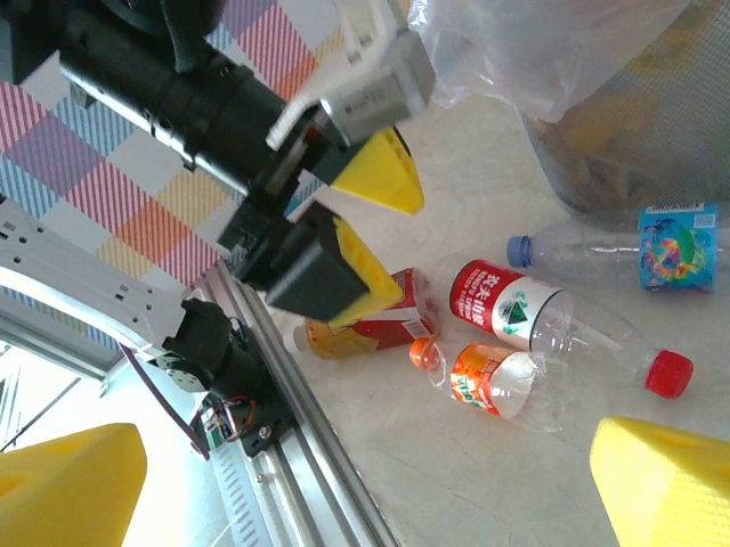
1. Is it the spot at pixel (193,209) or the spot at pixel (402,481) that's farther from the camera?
the spot at pixel (193,209)
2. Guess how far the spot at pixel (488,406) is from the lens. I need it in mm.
361 mm
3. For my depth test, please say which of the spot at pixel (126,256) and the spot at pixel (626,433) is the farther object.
the spot at pixel (126,256)
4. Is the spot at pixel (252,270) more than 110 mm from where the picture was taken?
yes
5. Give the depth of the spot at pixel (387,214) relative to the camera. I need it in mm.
639 mm
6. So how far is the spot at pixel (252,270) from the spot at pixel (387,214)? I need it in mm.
432 mm
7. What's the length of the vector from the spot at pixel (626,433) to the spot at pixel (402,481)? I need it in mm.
357 mm
